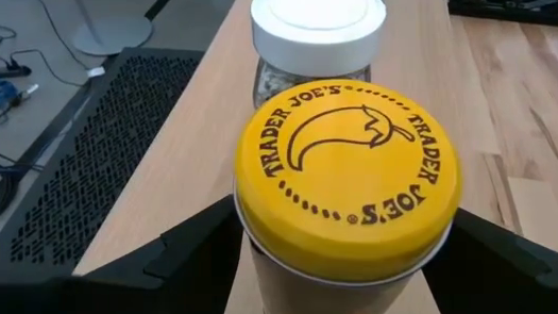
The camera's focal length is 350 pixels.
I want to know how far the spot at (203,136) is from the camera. About 21.9 cm.
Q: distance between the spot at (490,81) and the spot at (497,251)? I get 51.1 cm.
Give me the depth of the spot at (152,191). 19.4 cm, roughly.
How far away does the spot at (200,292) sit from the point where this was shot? The spot at (200,292) sits about 7.2 cm away.
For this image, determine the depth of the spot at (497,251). Estimated at 6.4 cm.
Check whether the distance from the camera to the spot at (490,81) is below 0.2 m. no
